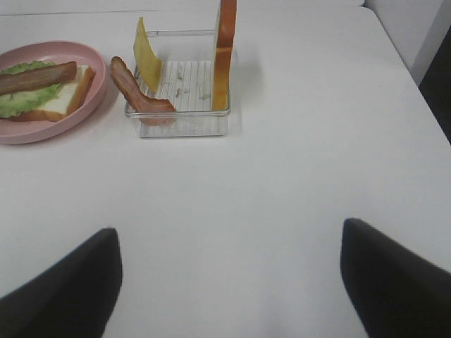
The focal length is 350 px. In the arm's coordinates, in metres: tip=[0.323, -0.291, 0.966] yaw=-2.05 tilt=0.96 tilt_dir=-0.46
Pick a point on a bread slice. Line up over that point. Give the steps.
Bread slice: at (60, 107)
Spot straight below the gripper: below the image
Offset right in the image ≈ -0.223 m
Offset up in the image ≈ 0.285 m
Image right, in the arm's axes = (cos(yaw), sin(yaw)) = (cos(-2.05), sin(-2.05)) = (-0.461, -0.887)
Image up, in the arm's axes = (-sin(yaw), cos(yaw)) = (0.887, -0.461)
Move = offset right · image right + offset up · image up = -0.223 · (-0.461, -0.887) + 0.285 · (0.887, -0.461) = (0.356, 0.066) m
New position = tip + move = (0.323, -0.291) + (0.356, 0.066) = (0.679, -0.225) m
Length of the move = √(0.356² + 0.066²) = 0.362 m
Lined up already (within 0.02 m)? 0.362 ≥ 0.02, so no
